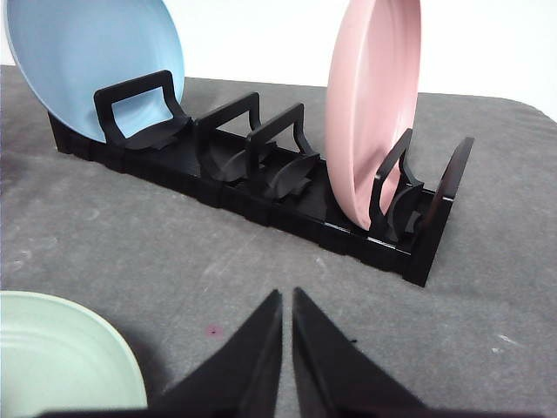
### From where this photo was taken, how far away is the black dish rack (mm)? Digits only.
404

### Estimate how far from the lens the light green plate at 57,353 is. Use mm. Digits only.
220

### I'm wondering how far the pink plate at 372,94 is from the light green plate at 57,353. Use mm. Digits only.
300

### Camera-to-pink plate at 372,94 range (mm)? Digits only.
346

